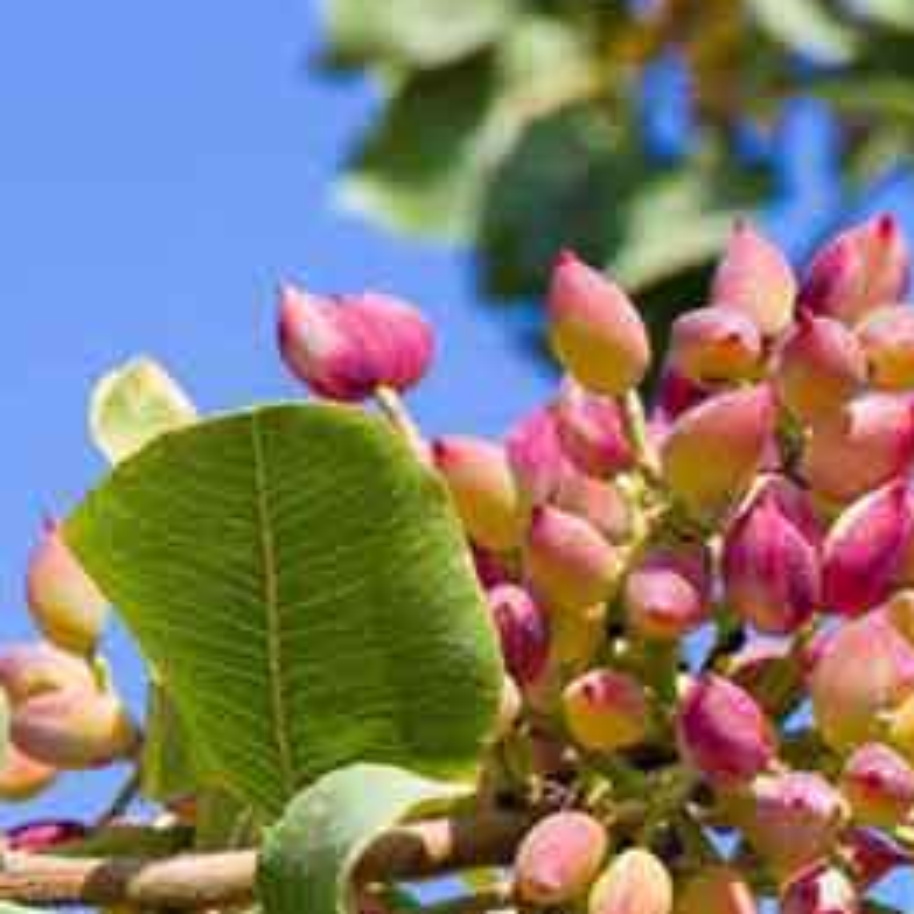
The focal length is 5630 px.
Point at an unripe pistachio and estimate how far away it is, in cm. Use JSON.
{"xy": [351, 341], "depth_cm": 79.2}
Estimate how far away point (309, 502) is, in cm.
75.4
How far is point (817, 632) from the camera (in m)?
0.773
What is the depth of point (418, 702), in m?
0.754
